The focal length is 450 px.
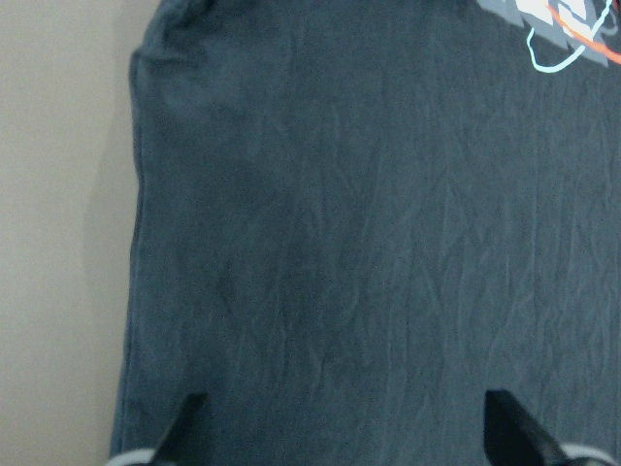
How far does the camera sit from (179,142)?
0.216 meters

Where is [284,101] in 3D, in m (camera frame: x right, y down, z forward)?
(-0.014, -0.073, 0.247)

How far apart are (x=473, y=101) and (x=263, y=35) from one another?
0.156 meters

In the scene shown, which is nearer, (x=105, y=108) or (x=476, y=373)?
(x=105, y=108)

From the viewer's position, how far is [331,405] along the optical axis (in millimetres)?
228

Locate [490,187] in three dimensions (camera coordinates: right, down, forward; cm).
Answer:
(12.2, -3.2, 30.6)

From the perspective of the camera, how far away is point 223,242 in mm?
219

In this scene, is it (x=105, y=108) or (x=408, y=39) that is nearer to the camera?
(x=105, y=108)

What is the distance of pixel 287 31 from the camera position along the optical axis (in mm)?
254

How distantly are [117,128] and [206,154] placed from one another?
1.61 inches

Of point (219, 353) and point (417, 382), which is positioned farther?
point (417, 382)

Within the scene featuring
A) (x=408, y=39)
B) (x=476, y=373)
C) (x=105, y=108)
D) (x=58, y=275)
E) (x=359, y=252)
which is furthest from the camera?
(x=408, y=39)

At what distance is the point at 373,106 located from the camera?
273 mm

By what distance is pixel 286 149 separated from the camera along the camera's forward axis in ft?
0.795

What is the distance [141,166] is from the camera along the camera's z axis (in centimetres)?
20.7

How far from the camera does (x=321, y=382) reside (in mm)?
227

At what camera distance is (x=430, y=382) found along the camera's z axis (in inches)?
10.09

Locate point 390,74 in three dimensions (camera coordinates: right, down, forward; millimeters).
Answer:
(50, -101, 284)

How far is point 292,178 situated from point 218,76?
0.208 ft

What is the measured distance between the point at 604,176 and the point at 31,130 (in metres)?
0.398

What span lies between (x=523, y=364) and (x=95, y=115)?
0.942ft

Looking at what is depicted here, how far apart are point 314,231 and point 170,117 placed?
9.1cm

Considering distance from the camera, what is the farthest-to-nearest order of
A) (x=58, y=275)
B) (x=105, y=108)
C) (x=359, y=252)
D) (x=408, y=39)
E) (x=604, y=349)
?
(x=604, y=349)
(x=408, y=39)
(x=359, y=252)
(x=105, y=108)
(x=58, y=275)
